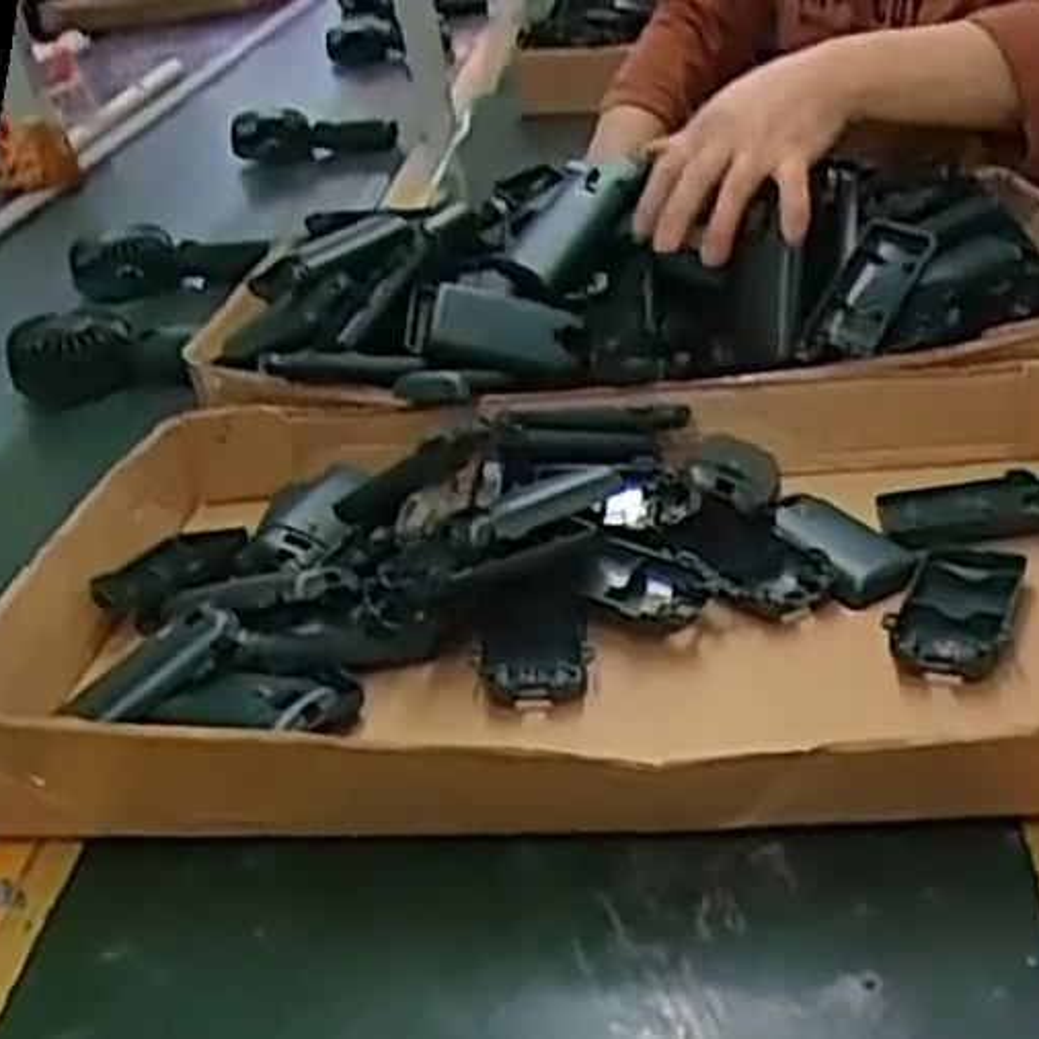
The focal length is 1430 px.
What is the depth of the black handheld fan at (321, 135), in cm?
158.8
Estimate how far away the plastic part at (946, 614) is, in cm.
62.1
